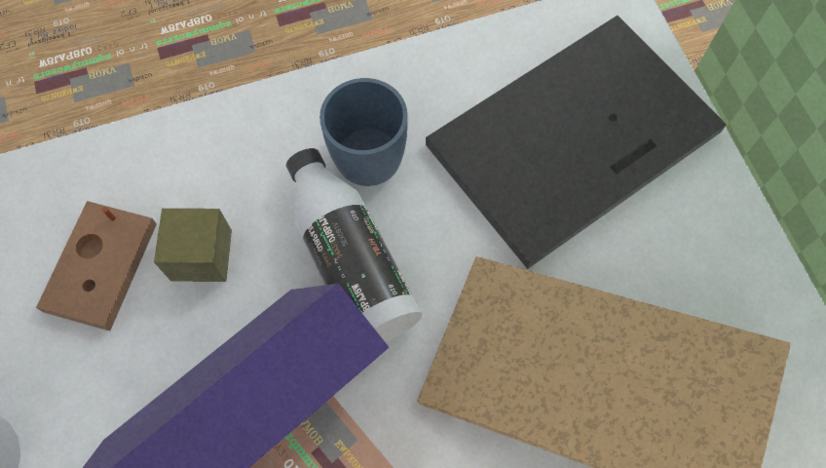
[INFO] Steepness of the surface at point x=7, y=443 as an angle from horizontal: 90°
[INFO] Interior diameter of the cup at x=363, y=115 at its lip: 6.2 cm
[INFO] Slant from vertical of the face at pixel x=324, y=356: 67°
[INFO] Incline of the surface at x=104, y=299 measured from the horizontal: 0°
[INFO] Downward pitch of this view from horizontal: 68°
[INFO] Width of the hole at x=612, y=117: 0.8 cm
